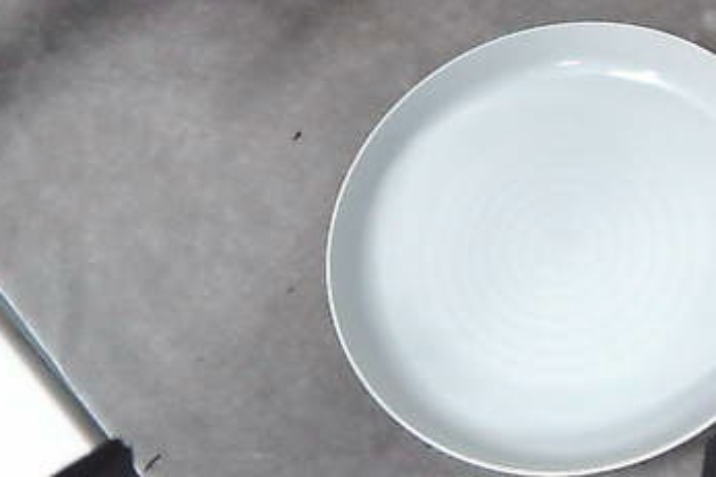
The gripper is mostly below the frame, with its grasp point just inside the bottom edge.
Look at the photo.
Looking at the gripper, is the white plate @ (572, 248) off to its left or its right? right
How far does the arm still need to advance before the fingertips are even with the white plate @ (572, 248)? approx. 23 centimetres
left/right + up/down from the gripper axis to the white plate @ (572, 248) 6 centimetres right and 6 centimetres down
